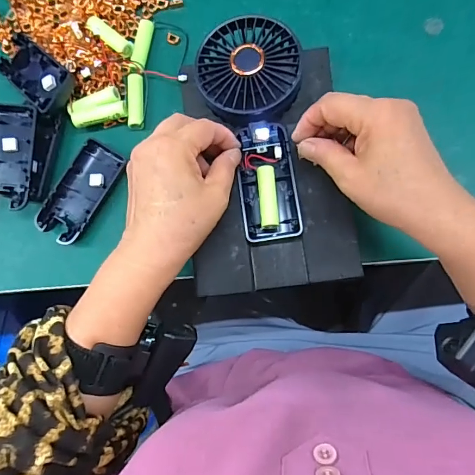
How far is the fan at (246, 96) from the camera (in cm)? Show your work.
Endpoints: (247, 15), (250, 243)
Actual span ≈ 18.7 cm
Span in the image = √((250 − 247)² + (243 − 15)²) = 228 px
Focal length ≈ 390 px
Distance from the camera = focal length × actual span ÷ span in the image = 390 × 18.7 ÷ 228 = 32.0 cm
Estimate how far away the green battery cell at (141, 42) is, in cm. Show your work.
Endpoints: (147, 19), (136, 67)
Actual span ≈ 4.6 cm
Span in the image = √((147 − 136)² + (67 − 19)²) = 49 px
Distance from the camera = focal length × actual span ÷ span in the image = 390 × 4.6 ÷ 49 = 36.6 cm
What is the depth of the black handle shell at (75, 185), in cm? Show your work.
Endpoints: (115, 152), (56, 241)
Actual span ≈ 9.7 cm
Span in the image = √((115 − 56)² + (241 − 152)²) = 107 px
Distance from the camera = focal length × actual span ÷ span in the image = 390 × 9.7 ÷ 107 = 35.4 cm
